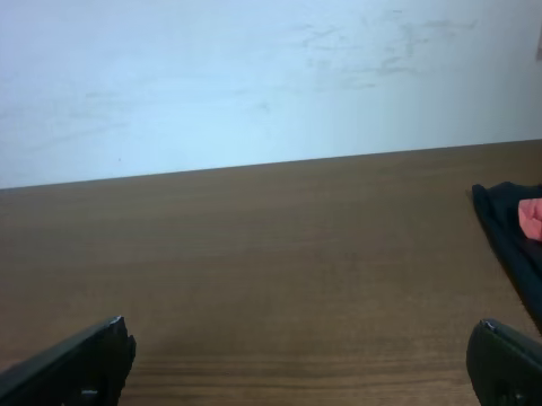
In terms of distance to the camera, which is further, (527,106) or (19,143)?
(19,143)

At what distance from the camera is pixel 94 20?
0.540 metres

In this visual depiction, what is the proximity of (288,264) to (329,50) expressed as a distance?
32.9 cm

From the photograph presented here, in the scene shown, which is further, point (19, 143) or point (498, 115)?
point (19, 143)

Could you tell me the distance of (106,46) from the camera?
0.557m

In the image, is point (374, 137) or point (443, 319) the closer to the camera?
point (443, 319)

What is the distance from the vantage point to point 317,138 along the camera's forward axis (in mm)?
602

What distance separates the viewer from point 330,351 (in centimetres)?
28.8

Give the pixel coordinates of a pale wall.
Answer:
(224, 78)

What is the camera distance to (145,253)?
45.1 cm

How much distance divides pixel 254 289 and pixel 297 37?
1.203ft

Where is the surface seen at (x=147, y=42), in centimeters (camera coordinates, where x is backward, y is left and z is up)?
(-54.9, 17.9, 23.6)

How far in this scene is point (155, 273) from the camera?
0.415m

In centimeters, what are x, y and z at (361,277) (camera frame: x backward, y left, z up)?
(-35.6, -9.0, -7.4)

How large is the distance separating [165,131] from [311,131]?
23.9 centimetres

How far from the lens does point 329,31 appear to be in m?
0.518

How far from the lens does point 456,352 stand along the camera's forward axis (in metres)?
0.267

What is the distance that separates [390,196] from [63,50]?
1.709 feet
